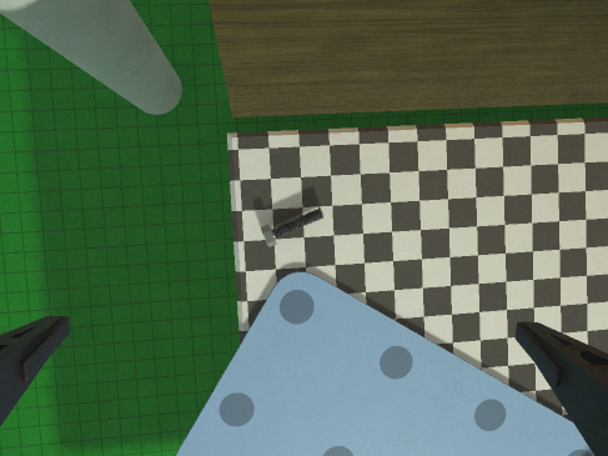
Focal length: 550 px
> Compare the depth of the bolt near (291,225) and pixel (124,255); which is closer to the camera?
Of the bolt near (291,225) and pixel (124,255), the lower depth value goes to the bolt near (291,225).
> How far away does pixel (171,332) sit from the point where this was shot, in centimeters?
The range from the camera to pixel (171,332) is 100.9 cm.
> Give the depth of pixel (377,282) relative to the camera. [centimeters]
Looking through the camera, pixel (377,282) is about 23.7 cm away.
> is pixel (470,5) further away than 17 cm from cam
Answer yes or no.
Yes
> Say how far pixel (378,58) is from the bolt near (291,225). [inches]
A straight line from pixel (378,58) to the bolt near (291,225) would be 14.5 in long.
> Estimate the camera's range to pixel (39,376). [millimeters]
Seen from the camera, pixel (39,376) lies at a depth of 991 mm.
